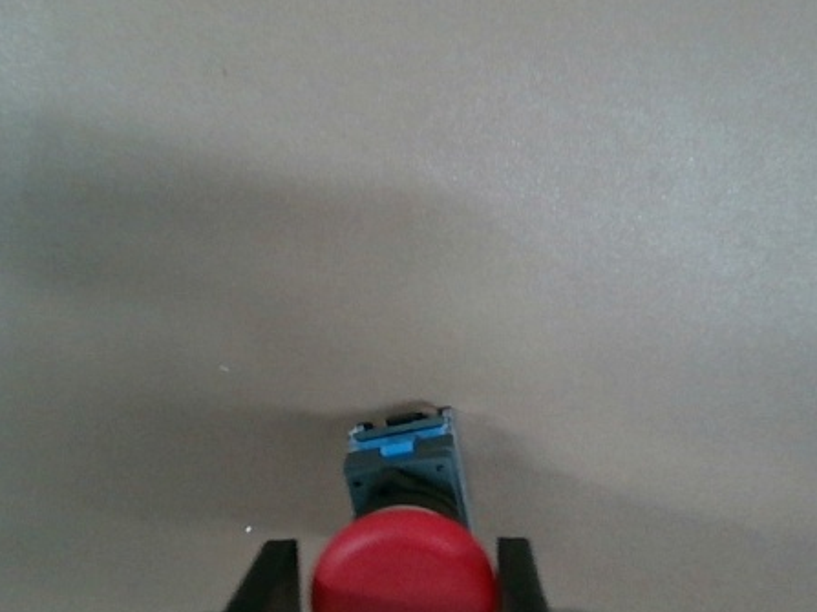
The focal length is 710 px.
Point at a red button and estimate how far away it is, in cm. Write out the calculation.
Pixel: (403, 590)
Edges: (313, 595), (494, 595)
Apparent span = 494 − 313 = 181 px
Physical span ≈ 3.6 cm
Depth = focal length × physical span ÷ apparent span = 710 × 3.6 ÷ 181 = 14.1 cm
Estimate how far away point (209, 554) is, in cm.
21.7
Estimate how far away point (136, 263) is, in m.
0.202
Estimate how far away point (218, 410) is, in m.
0.209
